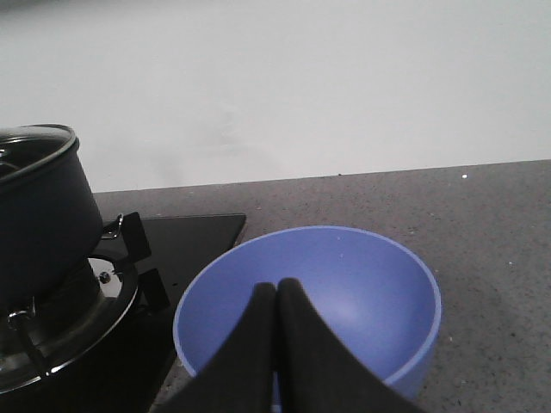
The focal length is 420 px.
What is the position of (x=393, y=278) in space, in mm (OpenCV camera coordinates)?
(75, 53, 277)

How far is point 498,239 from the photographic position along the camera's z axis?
376 millimetres

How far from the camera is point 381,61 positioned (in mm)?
500

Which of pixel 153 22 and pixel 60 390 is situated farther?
pixel 153 22

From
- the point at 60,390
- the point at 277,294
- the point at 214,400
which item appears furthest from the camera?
the point at 60,390

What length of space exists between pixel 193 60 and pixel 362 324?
398 millimetres

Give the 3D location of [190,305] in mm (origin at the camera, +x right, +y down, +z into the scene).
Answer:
(-53, 65, 255)

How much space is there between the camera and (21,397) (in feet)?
0.962

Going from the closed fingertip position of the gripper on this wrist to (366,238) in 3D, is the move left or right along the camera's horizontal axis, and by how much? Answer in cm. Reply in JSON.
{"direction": "right", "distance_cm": 5.9}

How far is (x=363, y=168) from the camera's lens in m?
0.564

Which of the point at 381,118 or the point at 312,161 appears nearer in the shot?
the point at 381,118

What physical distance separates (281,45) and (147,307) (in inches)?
13.29

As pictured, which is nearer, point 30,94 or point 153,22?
point 153,22

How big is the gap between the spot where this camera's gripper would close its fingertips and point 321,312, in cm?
20.1

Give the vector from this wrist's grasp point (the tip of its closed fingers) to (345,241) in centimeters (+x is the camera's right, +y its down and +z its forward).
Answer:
(4.7, -0.1, 18.0)

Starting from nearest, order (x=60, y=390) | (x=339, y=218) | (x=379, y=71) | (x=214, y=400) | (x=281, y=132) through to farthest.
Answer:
(x=214, y=400) → (x=60, y=390) → (x=339, y=218) → (x=379, y=71) → (x=281, y=132)

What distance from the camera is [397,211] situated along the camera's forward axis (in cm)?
45.0

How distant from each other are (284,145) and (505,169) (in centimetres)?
26.9

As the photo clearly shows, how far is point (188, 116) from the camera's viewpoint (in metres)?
0.575

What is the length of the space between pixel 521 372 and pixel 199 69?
467mm

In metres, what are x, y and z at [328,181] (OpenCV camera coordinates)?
(0.063, -0.020, 0.535)

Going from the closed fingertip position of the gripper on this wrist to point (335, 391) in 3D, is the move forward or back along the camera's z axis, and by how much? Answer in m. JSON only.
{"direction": "back", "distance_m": 0.052}

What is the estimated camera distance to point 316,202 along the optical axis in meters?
0.493

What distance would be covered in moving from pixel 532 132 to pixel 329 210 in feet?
0.859

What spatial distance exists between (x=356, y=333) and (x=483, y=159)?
342mm

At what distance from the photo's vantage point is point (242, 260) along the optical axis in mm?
296

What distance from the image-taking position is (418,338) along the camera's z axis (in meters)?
0.228
